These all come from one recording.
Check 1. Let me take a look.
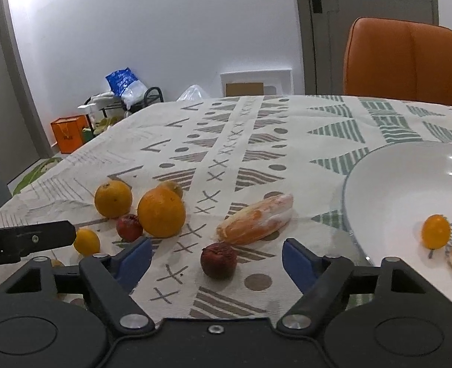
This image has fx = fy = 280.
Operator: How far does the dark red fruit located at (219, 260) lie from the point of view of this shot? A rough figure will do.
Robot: Roughly 183mm from the viewpoint.
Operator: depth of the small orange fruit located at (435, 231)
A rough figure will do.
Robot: About 155mm from the camera.
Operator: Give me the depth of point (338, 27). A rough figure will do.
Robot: 1323mm from the camera.
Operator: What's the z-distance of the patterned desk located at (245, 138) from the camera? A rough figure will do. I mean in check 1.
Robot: The camera is 357mm from the patterned desk located at (245, 138).
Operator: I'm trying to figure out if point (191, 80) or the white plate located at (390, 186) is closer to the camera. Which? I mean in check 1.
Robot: the white plate located at (390, 186)
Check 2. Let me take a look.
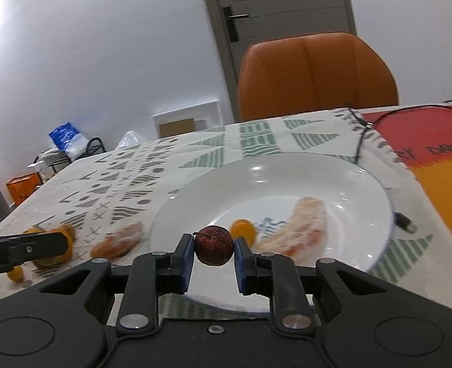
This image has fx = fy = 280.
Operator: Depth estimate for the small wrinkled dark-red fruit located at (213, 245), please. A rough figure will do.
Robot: Approximately 129mm.
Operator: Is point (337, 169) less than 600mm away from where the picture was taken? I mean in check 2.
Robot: yes
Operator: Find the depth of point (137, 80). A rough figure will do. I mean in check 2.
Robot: Depth: 1704mm.
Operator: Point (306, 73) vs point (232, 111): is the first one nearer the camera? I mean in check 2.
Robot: yes
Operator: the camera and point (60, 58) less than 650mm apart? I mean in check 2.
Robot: no
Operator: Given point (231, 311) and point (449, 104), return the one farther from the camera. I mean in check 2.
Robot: Point (449, 104) is the farther one.
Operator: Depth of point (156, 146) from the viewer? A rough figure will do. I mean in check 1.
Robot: Estimated at 387mm.
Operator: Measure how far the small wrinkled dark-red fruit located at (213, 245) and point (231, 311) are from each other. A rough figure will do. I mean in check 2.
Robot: Around 53mm, point to point.
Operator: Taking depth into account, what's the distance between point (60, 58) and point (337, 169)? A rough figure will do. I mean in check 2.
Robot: They're about 2110mm apart.
